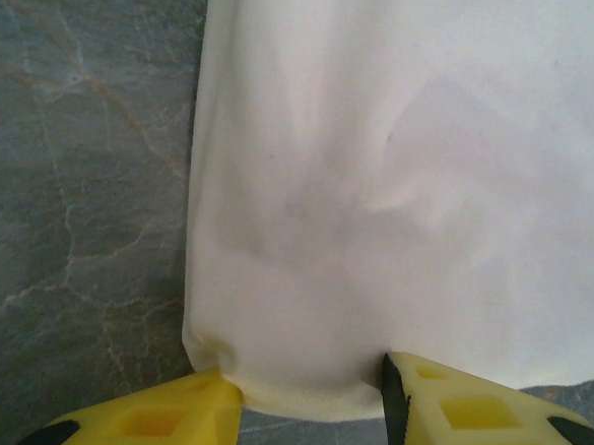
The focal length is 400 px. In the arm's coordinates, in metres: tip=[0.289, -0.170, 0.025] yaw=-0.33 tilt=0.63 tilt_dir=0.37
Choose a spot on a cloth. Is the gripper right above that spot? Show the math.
Cloth: pixel (413, 156)
Spot straight below the gripper: (304, 369)
Offset right in the picture ≈ 0.038 m
Offset up in the picture ≈ 0.053 m
Picture right, in the arm's axes = (cos(yaw), sin(yaw)) = (cos(-0.33), sin(-0.33)) = (0.946, -0.324)
Picture up, in the arm's axes = (-sin(yaw), cos(yaw)) = (0.324, 0.946)
Move = offset right × picture right + offset up × picture up = 0.038 × (0.946, -0.324) + 0.053 × (0.324, 0.946) = (0.053, 0.038) m
Goal = tip + move = (0.289, -0.170) + (0.053, 0.038) = (0.342, -0.132) m
Distance to move = √(0.053² + 0.038²) = 0.065 m
Lined up (within 0.02 m)? 0.065 ≥ 0.02, so no
